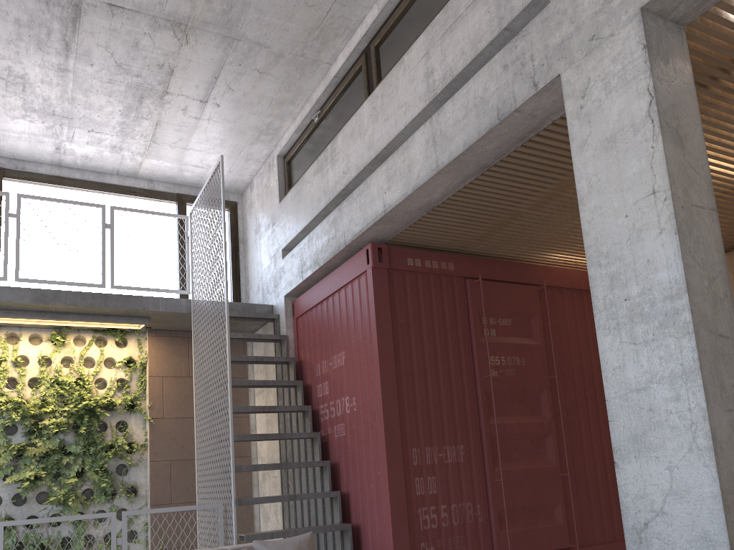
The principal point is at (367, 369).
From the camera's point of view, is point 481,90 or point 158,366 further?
point 158,366

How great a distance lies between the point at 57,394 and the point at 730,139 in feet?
22.5

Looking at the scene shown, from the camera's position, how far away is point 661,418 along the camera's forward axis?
9.45ft

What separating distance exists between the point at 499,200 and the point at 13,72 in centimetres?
470

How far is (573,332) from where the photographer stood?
6.65 meters

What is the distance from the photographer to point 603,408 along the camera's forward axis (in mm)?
6660

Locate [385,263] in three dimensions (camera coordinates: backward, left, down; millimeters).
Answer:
(-5628, -170, -954)

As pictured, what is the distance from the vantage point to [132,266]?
7829 millimetres

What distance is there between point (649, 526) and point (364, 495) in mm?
3067

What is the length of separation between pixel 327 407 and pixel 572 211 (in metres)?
2.95

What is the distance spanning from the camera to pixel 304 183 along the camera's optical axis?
673 centimetres

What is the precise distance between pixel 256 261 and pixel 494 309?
11.1 feet

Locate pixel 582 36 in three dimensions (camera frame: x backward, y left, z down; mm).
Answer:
(-3335, -1143, -1771)

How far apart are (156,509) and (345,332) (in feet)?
7.61

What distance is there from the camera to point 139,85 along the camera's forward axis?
6233 mm

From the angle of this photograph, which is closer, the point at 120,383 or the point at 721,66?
the point at 721,66

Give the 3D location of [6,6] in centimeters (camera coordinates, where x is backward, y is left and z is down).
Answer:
(-512, 293, -296)

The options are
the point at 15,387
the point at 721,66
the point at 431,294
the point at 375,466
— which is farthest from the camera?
the point at 15,387

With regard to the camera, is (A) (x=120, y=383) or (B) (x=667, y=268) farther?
(A) (x=120, y=383)

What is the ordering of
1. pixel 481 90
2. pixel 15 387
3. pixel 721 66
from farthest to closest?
pixel 15 387
pixel 481 90
pixel 721 66

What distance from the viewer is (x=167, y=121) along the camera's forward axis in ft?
22.5

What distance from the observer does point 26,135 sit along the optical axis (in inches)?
273

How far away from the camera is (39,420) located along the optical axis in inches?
276
